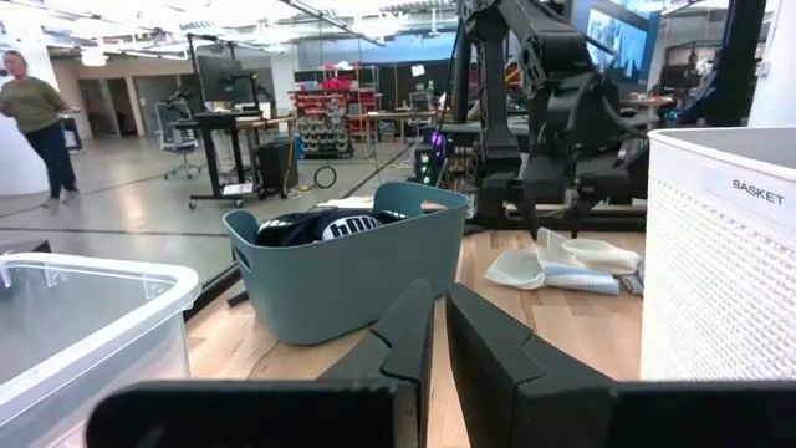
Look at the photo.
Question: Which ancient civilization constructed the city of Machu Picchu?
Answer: The Inca civilization.

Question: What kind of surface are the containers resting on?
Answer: A light wooden tabletop.

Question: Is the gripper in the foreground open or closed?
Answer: The gripper appears to be closed or very nearly closed.

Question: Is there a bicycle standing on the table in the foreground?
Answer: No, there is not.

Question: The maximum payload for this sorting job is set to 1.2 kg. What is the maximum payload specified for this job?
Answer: The maximum payload specified is 1.2 kg.

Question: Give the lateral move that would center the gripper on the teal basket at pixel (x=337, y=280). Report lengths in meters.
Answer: Left 0.067 m

